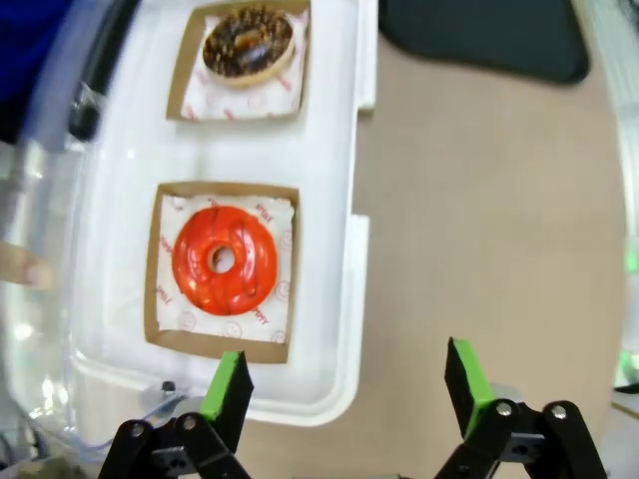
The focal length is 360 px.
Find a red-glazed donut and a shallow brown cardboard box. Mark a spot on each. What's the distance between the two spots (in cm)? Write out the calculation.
Red-glazed donut: at (238, 289), depth ≈ 28.3 cm
Shallow brown cardboard box: at (203, 344), depth ≈ 30.4 cm
Gap in the image plane ≈ 6.5 cm
Depth gap = 30.4 - 28.3 = 2.1 cm
Distance = √(gap in the image plane² + depth gap²) = √(6.5² + 2.1²) = 6.8 cm
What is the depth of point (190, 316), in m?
0.315
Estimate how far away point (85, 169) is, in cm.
32.8
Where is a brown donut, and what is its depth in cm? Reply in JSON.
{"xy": [250, 47], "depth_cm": 30.3}
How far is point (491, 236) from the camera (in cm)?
31.0
